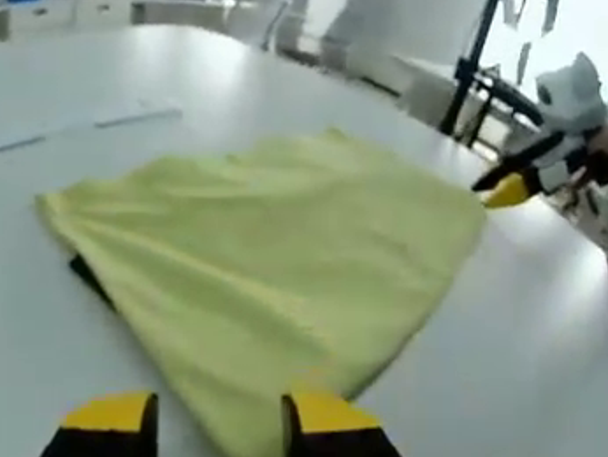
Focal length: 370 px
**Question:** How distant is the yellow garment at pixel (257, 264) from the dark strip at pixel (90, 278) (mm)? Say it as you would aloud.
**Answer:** ninety-eight millimetres

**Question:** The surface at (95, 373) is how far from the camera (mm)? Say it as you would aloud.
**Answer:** one hundred thirty-five millimetres

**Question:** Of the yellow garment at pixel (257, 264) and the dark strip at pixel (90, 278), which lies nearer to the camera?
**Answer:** the dark strip

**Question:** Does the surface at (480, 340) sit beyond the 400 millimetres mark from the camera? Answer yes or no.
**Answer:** no

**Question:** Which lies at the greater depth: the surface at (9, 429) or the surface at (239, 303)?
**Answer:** the surface at (239, 303)

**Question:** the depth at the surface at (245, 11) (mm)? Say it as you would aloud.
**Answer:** two thousand one hundred sixty-three millimetres

